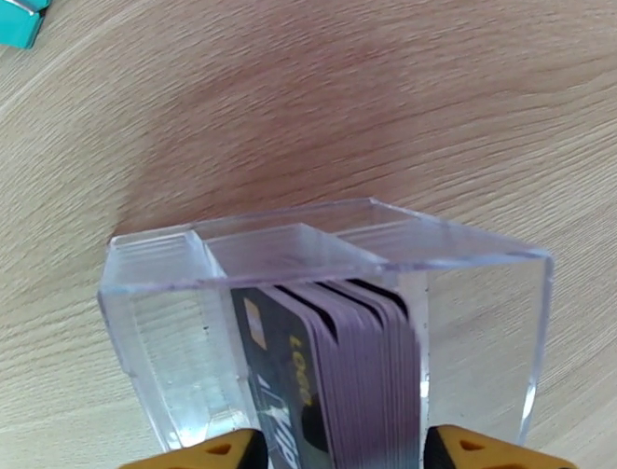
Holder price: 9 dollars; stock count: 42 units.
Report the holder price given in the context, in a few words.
9 dollars
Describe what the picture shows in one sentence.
A gripper with two fingers is positioned around a stack of cards in a clear plastic holder on a light wood-grain surface, with part of a teal object in the top left corner.
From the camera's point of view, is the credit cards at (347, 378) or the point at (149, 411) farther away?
point at (149, 411)
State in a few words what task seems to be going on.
Grasping cards in a clear holder
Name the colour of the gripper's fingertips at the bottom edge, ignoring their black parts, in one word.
Yellow
